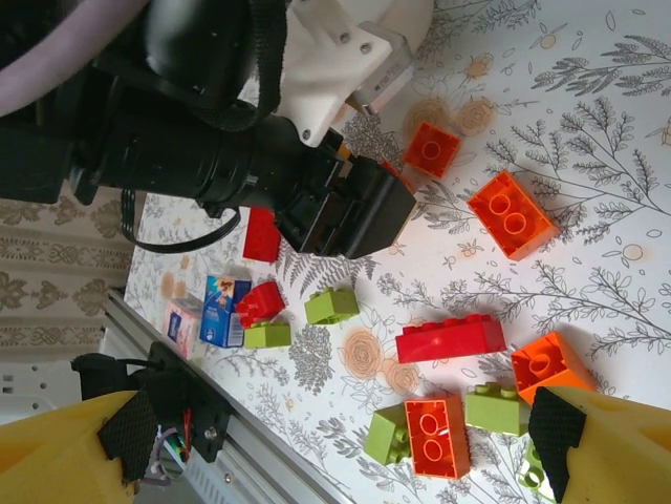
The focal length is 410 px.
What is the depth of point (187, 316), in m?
0.481
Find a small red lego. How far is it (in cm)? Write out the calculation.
Pixel: (476, 335)
Opposite edges: (396, 345), (501, 331)
Apparent size = √((501 - 396)² + (345 - 331)²) = 106 px
Actual size ≈ 6.8 cm
Distance = focal length × actual size / apparent size = 410 × 6.8 / 106 = 26.3 cm
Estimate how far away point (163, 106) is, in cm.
17.5
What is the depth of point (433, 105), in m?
0.322
